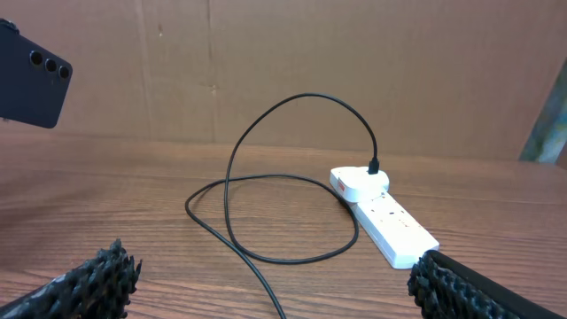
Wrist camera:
The move that takes the tool tip to the phone located at 36,73, in its own frame, is 23.6 centimeters to the left, 3.1 centimeters up and 20.8 centimeters forward.
